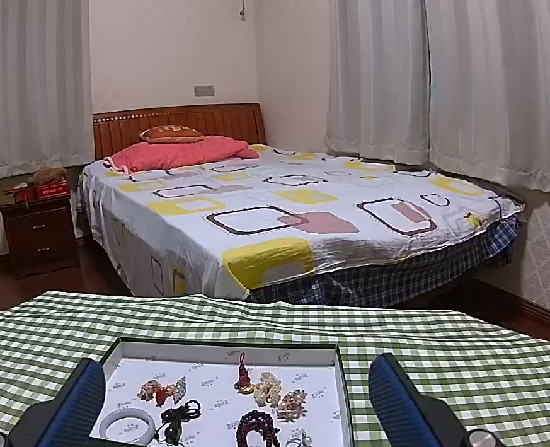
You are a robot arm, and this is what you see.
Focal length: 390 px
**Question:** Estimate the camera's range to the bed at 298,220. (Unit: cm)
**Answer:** approx. 103.6 cm

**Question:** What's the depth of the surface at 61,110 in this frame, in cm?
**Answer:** approx. 222.5 cm

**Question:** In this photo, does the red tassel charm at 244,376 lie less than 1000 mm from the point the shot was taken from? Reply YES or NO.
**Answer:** YES

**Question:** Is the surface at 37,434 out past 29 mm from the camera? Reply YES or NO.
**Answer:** YES

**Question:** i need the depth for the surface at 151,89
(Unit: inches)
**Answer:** approx. 105.3 in

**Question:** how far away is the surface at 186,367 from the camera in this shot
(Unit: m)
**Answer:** approx. 0.520 m

